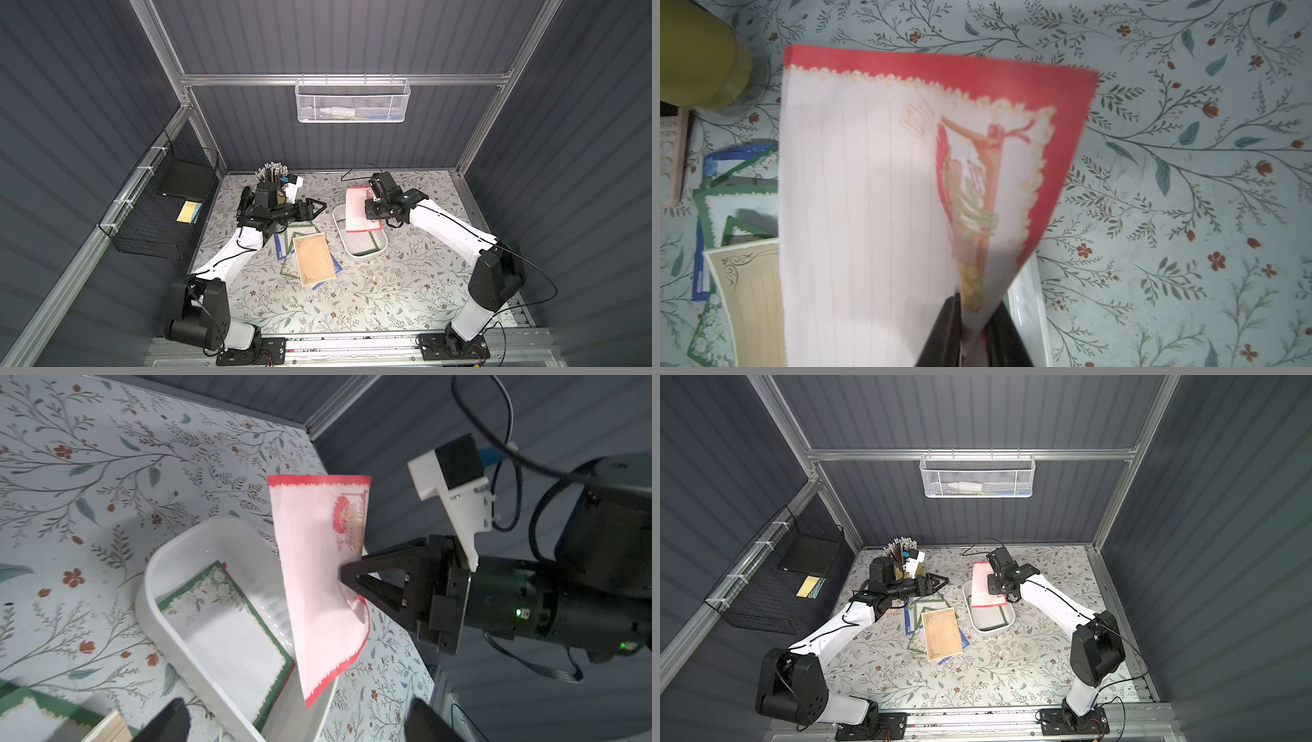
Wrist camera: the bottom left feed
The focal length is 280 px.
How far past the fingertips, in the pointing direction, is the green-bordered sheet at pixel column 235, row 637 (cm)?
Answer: About 19.9 cm.
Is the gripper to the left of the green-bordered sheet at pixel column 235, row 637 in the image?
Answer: No.
